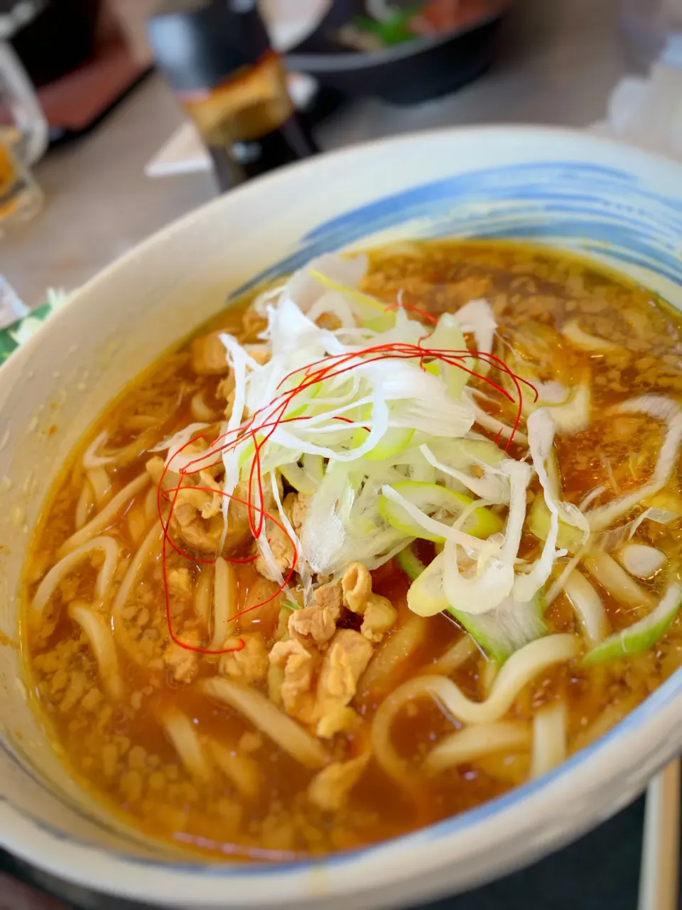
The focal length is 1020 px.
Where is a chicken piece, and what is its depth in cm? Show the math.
Position in the image: (342, 670)
Edge pixels: (323, 717), (356, 631)
Size in the image = sqrt((356 - 323)^2 + (717 - 631)^2) = 92 px
True size: about 2.2 cm
Depth = focal length * true size / size in the image = 1020 * 2.2 / 92 = 24.4 cm
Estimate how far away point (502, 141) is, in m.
0.323
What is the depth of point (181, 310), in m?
0.347
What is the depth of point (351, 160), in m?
0.340
